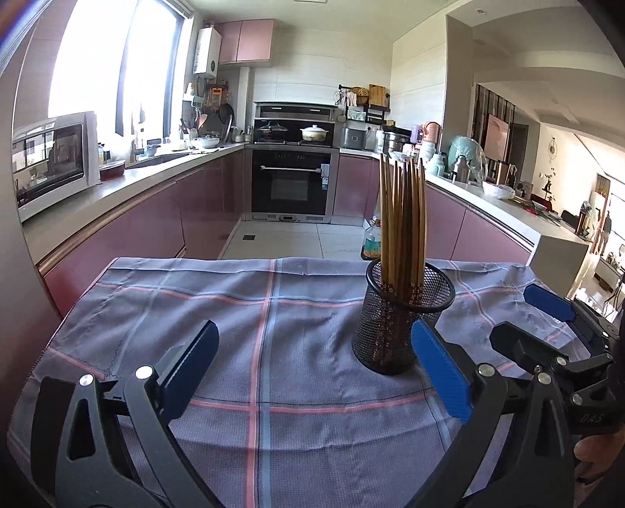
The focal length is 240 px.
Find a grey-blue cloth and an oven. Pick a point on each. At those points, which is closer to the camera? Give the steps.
Grey-blue cloth: pixel (285, 422), depth ~ 16.8 cm
Oven: pixel (293, 180), depth ~ 227.7 cm
Comparison: 16.8 < 227.7
Closer: grey-blue cloth
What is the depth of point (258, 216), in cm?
241.9
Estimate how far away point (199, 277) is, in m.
0.325
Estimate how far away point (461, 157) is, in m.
1.156
